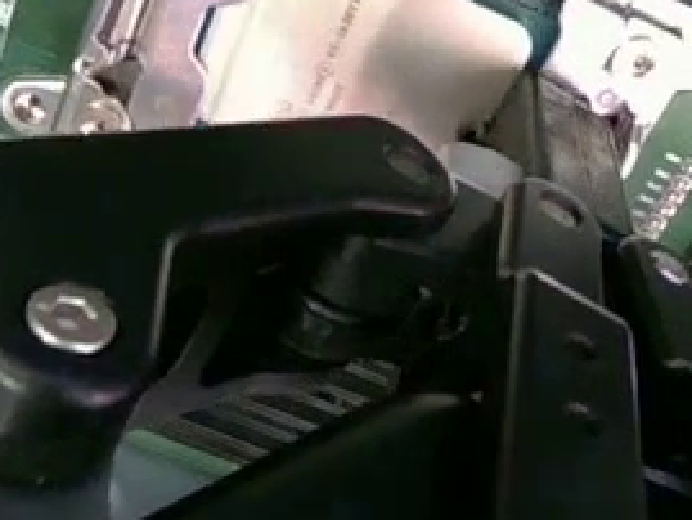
Quick one: the spot at <451, 235> or the spot at <129, 222>, which is farther out from the camera? Return JSON.
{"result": "spot at <451, 235>"}
Quick one: the spot at <472, 65> or the spot at <348, 462>, which is farther out from the camera? Return JSON.
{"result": "spot at <472, 65>"}
Quick one: the spot at <392, 441> or the spot at <639, 330>, which is farther out from the camera? Return JSON.
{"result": "spot at <639, 330>"}
Estimate the distance from the camera to the spot at <451, 433>. Measure in mm. Return JSON.
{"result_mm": 84}
